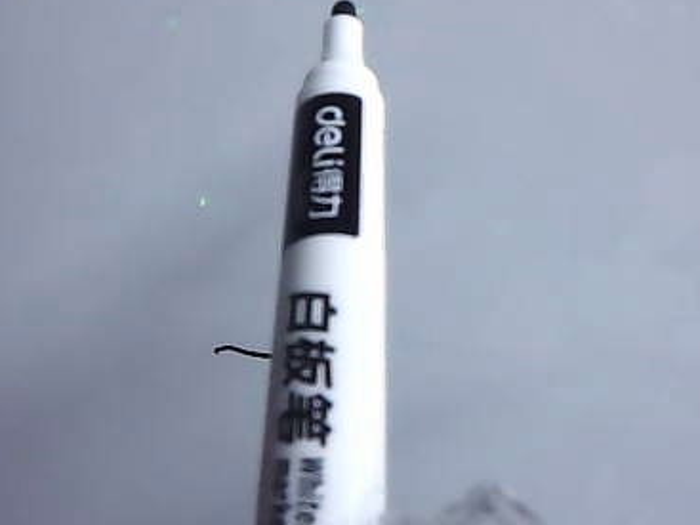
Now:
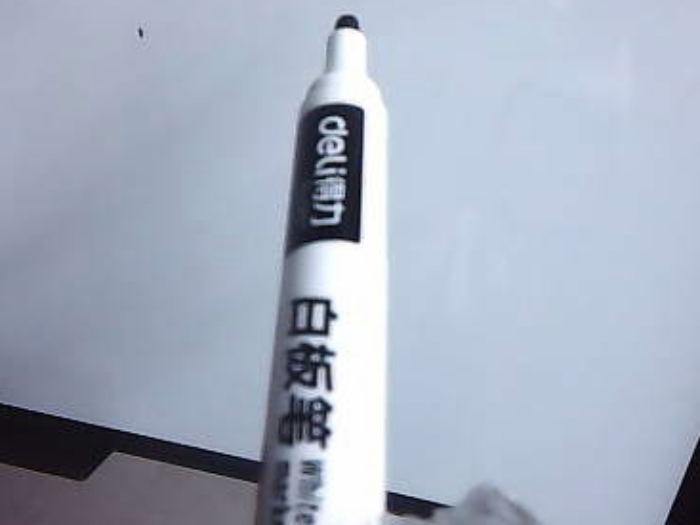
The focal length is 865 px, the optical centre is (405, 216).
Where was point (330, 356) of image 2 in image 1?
moved
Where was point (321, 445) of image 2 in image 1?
moved
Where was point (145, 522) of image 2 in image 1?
out of view
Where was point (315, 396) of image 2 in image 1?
moved
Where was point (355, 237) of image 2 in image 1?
moved
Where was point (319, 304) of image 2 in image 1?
moved
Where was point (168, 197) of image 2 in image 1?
out of view
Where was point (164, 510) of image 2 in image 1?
out of view
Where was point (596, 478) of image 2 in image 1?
out of view
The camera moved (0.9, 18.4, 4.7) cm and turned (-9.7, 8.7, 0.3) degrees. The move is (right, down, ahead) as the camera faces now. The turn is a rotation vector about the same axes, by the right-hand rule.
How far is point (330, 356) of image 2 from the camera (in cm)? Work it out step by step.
Same point in image 1: it moved, so can't triangulate
Depth ≈ 10.0 cm
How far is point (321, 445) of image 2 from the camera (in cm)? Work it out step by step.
Same point in image 1: it moved, so can't triangulate
Depth ≈ 9.4 cm
